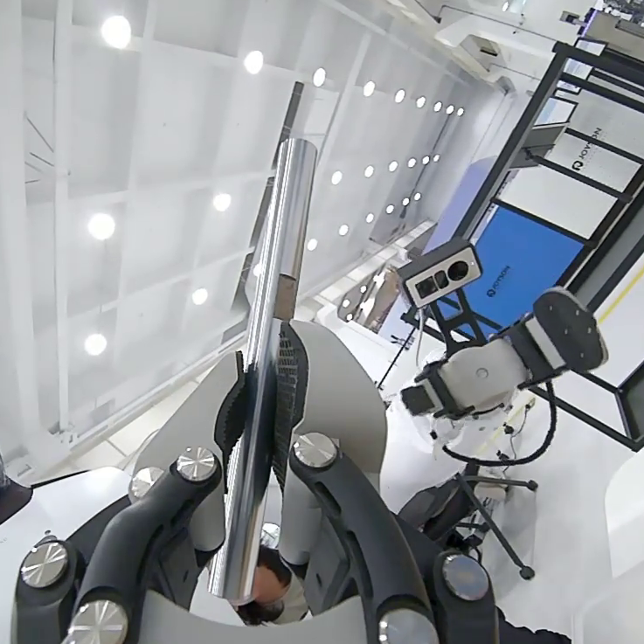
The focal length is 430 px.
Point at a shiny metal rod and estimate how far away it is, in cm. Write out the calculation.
Location: (284, 231)
Opposite edges: (228, 600), (297, 139)
Span in the image = √((297 - 228)² + (600 - 139)²) = 466 px
True span ≈ 13.6 cm
Depth = focal length · true span / span in the image = 430 · 13.6 / 466 = 12.5 cm
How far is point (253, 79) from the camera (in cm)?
405.3
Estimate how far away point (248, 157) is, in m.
4.461
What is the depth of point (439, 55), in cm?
566.5
